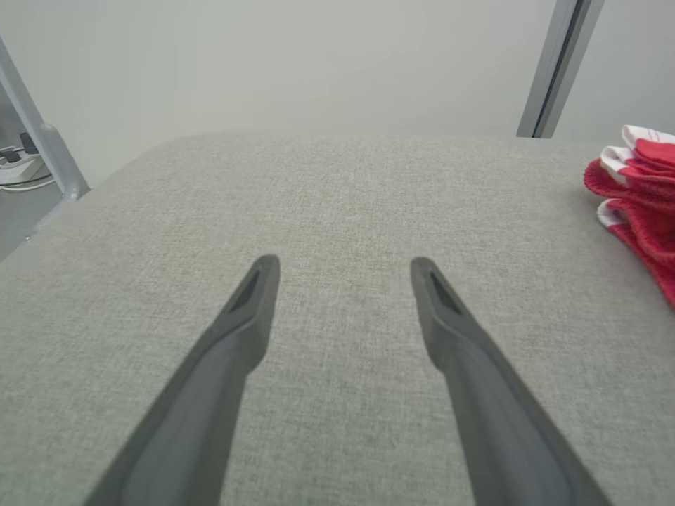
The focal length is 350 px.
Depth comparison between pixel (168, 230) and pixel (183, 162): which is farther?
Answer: pixel (183, 162)
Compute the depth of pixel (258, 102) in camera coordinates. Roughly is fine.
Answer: approx. 65 centimeters
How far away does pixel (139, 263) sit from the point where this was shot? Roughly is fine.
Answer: approx. 22 centimeters
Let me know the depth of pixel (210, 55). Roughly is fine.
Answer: approx. 61 centimeters
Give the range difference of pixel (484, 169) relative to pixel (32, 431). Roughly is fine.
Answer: approx. 14 centimeters
